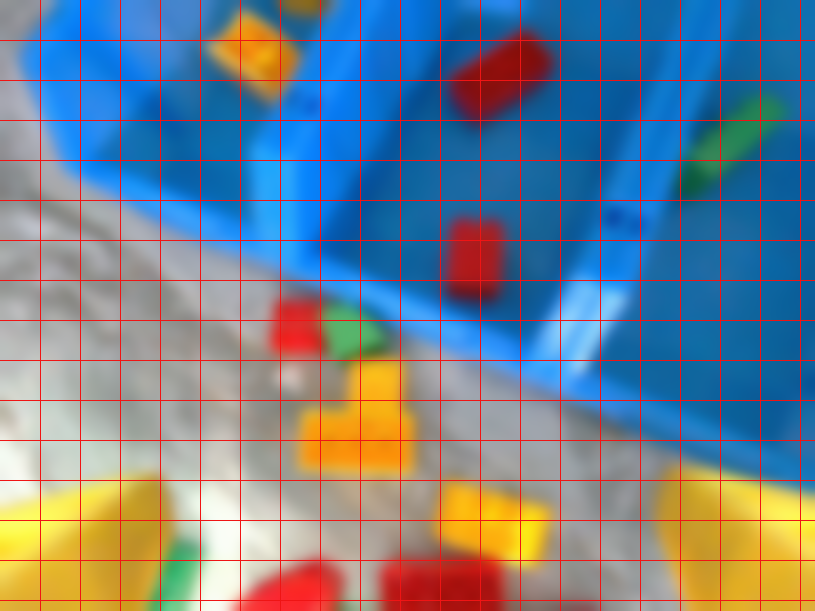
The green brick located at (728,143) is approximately 2.4 centimeters in width.
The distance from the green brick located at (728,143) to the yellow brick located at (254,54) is 29.9 centimeters.
